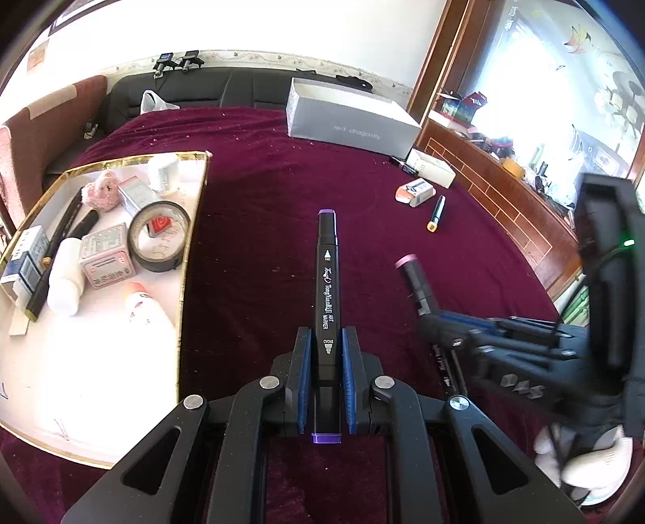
Compute the depth of the yellow cap at pixel (432, 227) in camera coordinates. Answer in a sentence. The distance between the lens and the yellow cap at pixel (432, 227) is 12.9 in.
What's the depth of the long grey box at pixel (351, 121) in this frame? Answer in a sentence. The z-distance from the camera to the long grey box at pixel (351, 121) is 17.0 in.
Distance between the yellow cap at pixel (432, 227) and the open white tray at pixel (190, 226) please
Answer in a sentence. Going straight from the yellow cap at pixel (432, 227) to the open white tray at pixel (190, 226) covers 12.1 in.
how wide the purple-capped marker at pixel (327, 282) is? Answer in a sentence. A gripper closing on the purple-capped marker at pixel (327, 282) needs an opening of about 0.5 in.
